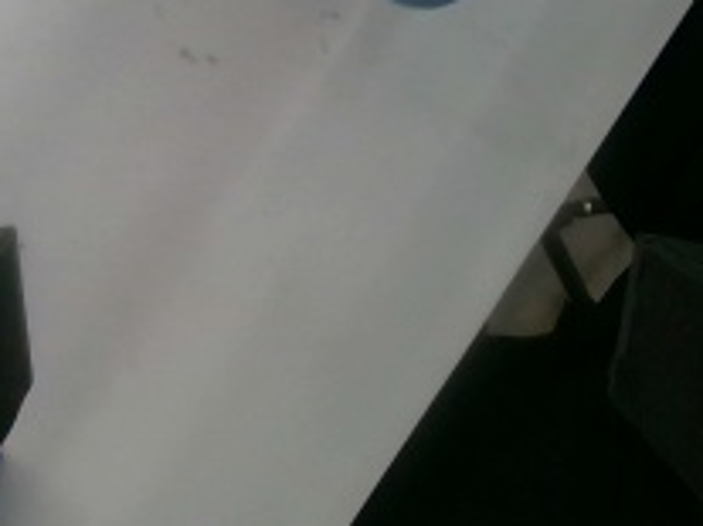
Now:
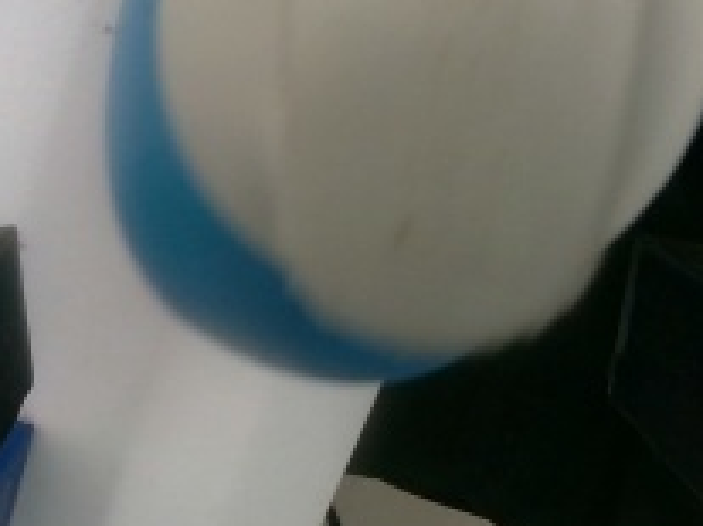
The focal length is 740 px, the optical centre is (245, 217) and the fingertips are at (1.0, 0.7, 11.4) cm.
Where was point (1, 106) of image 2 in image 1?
[51, 105]
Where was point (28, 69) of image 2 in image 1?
[90, 74]
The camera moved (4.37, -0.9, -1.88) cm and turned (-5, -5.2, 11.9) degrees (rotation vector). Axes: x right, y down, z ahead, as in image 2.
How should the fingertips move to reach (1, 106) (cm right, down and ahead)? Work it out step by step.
Match in image 1: (51, 105)
Lens distortion: small
Corrected for the turn = (51, 105) rotated by (5, 5.2, -11.9) degrees = (93, 77)
Disparity in x = 93 − 1 = 92 px
Pixels from centre = 93 − 245 = -152 px
Depth = (focal length × move right − pixels from centre × move ahead) / disparity = (740 × 4.37 − (-152) × (-1.88)) / 92 = (3233.8 − 285.76) / 92 = 2948.04 / 92 = 32.0 cm
Right of the camera = (x − centre x) × depth / focal length = (1 − 245) × 32.0 / 740 = -10.6 cm
Down from the camera = (y − centre y) × depth / focal length = (106 − 217) × 32.0 / 740 = -4.8 cm
Offset = (right, down, depth) − fingertips = (-10.6, -4.8, 32.0) − (1.0, 0.7, 11.4) = (-11.6, -5.5, 20.6) cm
Is that point where the fingertips would close? no
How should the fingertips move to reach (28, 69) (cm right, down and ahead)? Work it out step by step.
Match in image 1: (90, 74)
Lens distortion: small
Corrected for the turn = (90, 74) rotated by (5, 5.2, -11.9) degrees = (124, 38)
Disparity in x = 124 − 28 = 96 px
Pixels from centre = 124 − 245 = -121 px
Depth = (focal length × move right − pixels from centre × move ahead) / disparity = (740 × 4.37 − (-121) × (-1.88)) / 96 = (3233.8 − 227.48) / 96 = 3006.32 / 96 = 31.3 cm
Right of the camera = (x − centre x) × depth / focal length = (28 − 245) × 31.3 / 740 = -9.2 cm
Down from the camera = (y − centre y) × depth / focal length = (69 − 217) × 31.3 / 740 = -6.3 cm
Offset = (right, down, depth) − fingertips = (-9.2, -6.3, 31.3) − (1.0, 0.7, 11.4) = (-10.2, -7.0, 19.9) cm
Is that point where the fingertips would close? no
